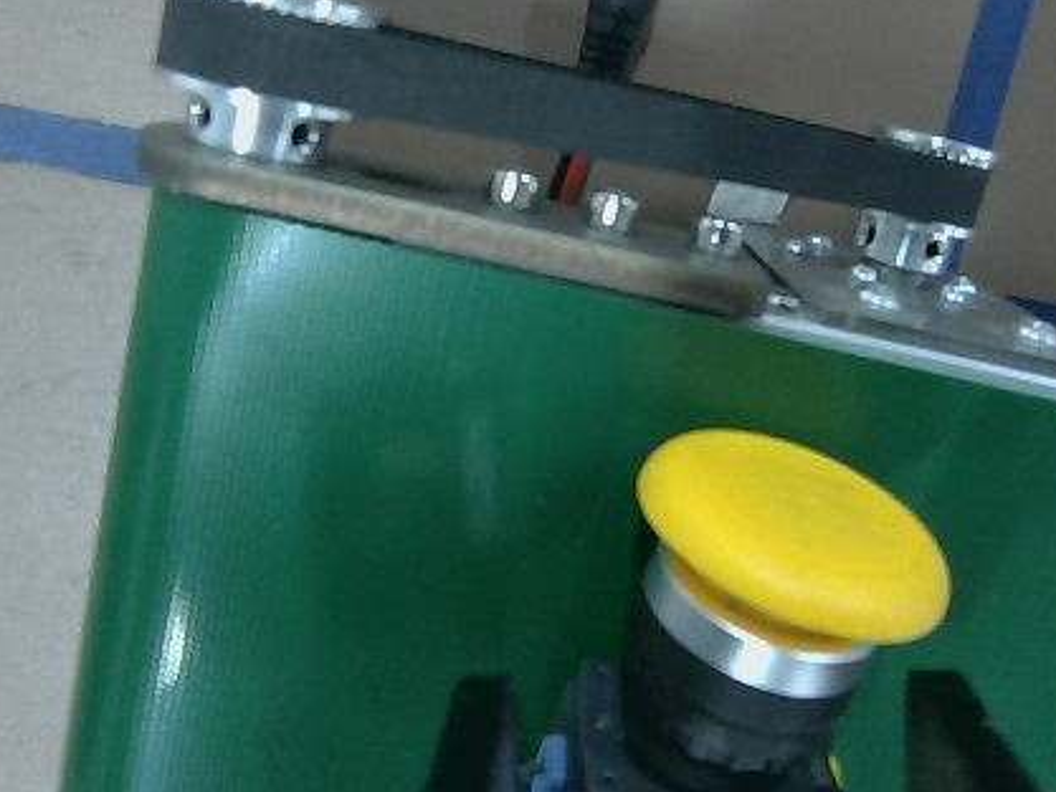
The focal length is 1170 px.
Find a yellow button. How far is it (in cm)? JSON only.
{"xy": [791, 532], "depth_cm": 13.8}
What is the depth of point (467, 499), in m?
0.156
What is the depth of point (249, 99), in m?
0.144
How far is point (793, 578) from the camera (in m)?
0.132
